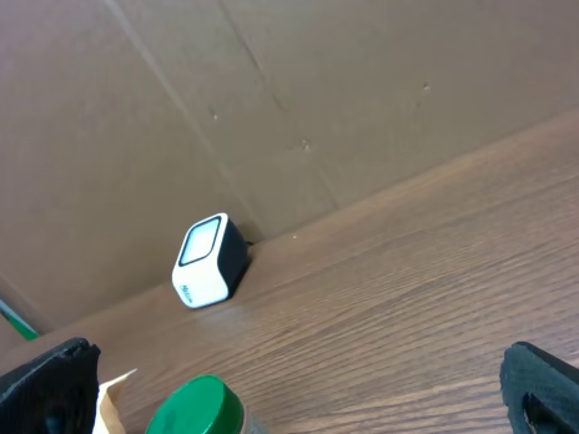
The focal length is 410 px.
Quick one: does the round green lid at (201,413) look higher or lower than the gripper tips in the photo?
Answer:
Lower.
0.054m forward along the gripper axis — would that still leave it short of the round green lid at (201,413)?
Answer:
Yep.
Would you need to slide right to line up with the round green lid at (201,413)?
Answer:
Nope.
